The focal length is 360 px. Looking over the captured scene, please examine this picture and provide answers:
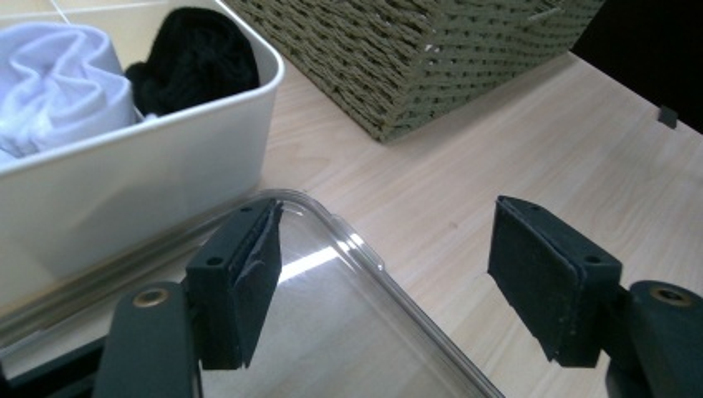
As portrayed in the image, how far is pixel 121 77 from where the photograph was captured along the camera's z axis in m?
0.144

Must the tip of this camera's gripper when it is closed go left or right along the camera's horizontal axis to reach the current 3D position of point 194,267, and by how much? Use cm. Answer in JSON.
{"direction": "left", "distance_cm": 3.9}

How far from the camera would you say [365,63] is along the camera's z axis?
0.243 metres

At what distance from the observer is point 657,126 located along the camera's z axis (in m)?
0.403

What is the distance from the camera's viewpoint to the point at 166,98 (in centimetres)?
14.8

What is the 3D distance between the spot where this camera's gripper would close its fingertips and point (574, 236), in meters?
0.053

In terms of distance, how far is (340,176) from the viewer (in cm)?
23.7

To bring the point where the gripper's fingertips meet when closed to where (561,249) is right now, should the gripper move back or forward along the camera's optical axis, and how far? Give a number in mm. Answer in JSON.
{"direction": "back", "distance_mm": 40}

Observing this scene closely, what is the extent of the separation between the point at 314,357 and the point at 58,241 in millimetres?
112

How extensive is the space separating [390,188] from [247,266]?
0.173m

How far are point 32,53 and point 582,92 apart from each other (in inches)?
18.83

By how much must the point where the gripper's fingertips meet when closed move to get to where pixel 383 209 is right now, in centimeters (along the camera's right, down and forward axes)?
(1.0, -0.1, 11.5)

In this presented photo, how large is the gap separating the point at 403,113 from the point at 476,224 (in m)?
0.092

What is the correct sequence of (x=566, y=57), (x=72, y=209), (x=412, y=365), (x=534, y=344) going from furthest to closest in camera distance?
(x=566, y=57) → (x=534, y=344) → (x=412, y=365) → (x=72, y=209)

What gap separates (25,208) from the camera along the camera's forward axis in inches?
4.47

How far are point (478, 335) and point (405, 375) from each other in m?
0.050

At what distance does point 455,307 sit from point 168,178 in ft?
0.519

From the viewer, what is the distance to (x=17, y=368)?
5.29 inches

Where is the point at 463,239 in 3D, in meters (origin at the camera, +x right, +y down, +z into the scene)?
(0.071, 0.026, 0.230)

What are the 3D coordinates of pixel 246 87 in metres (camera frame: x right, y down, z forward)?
(-0.048, -0.050, 0.161)

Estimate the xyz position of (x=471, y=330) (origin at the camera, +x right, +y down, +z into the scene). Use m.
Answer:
(0.064, 0.071, 0.193)

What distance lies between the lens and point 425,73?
0.239m

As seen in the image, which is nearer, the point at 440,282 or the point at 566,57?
the point at 440,282

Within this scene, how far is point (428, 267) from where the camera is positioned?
0.691 ft

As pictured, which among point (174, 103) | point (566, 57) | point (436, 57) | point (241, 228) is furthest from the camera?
point (566, 57)

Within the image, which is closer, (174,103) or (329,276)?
(174,103)

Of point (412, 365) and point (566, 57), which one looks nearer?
point (412, 365)
